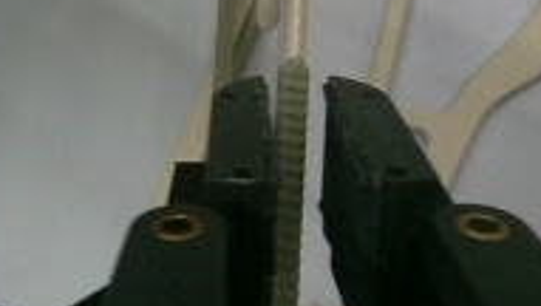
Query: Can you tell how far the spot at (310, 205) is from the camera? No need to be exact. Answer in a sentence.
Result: The spot at (310, 205) sits 19 cm from the camera.
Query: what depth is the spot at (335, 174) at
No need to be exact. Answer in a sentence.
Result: The distance between the lens and the spot at (335, 174) is 9 cm.
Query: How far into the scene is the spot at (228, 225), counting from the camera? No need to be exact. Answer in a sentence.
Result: The spot at (228, 225) has a depth from the camera of 7 cm.
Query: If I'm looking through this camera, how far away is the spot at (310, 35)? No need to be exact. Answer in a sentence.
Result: The range from the camera to the spot at (310, 35) is 22 cm.
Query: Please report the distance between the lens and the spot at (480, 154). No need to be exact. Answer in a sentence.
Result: The distance between the lens and the spot at (480, 154) is 18 cm.
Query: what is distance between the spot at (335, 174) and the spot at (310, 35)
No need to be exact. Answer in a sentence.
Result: Taking depth into account, the spot at (335, 174) and the spot at (310, 35) are 13 cm apart.
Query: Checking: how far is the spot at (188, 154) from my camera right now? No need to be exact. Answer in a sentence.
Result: In camera coordinates, the spot at (188, 154) has a depth of 20 cm.
